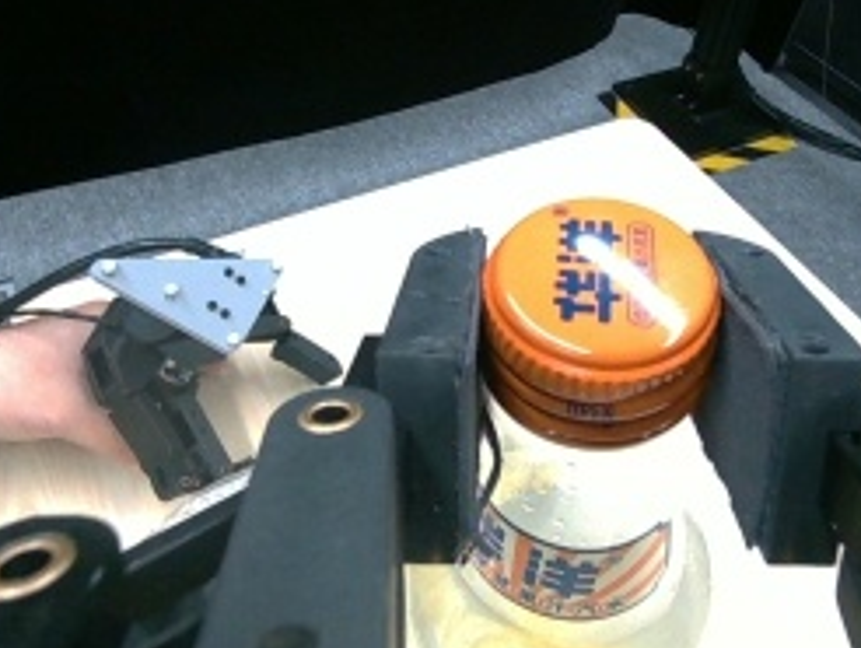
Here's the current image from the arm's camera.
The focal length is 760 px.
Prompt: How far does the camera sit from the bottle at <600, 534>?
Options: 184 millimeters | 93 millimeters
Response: 93 millimeters

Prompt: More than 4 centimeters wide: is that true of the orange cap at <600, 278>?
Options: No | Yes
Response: No

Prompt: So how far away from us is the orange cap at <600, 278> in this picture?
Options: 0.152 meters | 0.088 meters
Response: 0.088 meters

